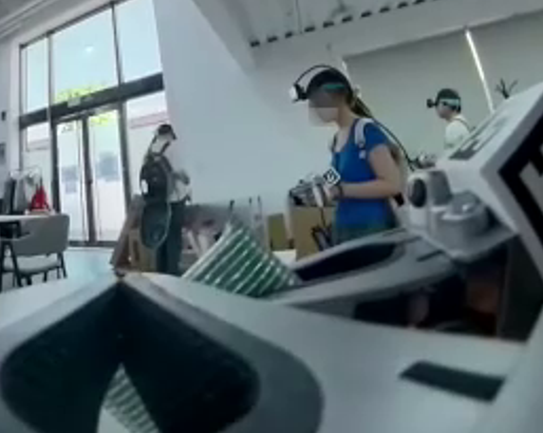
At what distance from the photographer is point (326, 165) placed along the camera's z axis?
152.68 inches

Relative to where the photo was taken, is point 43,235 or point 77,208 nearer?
point 43,235

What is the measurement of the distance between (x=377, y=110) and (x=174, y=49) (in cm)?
267.7

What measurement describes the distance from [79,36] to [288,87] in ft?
11.80

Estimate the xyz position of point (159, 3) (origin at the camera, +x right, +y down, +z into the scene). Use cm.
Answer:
(-135.1, -297.0, 364.7)

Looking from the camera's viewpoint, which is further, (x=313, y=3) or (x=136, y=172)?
(x=136, y=172)

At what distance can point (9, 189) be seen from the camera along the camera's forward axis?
3893 millimetres

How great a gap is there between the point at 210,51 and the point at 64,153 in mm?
2906

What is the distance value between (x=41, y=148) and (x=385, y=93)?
5.18 meters

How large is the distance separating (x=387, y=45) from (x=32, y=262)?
420.1cm

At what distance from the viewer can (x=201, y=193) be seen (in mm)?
3970

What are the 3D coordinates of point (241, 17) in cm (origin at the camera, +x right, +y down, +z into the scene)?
(-15.8, -194.6, 287.4)

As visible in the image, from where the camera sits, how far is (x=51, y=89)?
416.7 cm

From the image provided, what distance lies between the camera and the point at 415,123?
12.807 feet

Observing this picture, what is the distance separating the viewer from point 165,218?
259.6 cm

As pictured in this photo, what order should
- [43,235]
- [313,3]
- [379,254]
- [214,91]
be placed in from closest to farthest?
[379,254] → [43,235] → [313,3] → [214,91]

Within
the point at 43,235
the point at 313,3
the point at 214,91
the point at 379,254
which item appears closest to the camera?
the point at 379,254

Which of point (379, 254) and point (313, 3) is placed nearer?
point (379, 254)

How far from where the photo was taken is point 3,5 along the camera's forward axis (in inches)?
131.75

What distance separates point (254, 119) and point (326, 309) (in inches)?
152.84

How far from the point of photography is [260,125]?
3.85 metres

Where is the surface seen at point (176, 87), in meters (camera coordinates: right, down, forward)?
(-1.151, -1.659, 3.837)

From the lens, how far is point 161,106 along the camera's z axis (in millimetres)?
4155
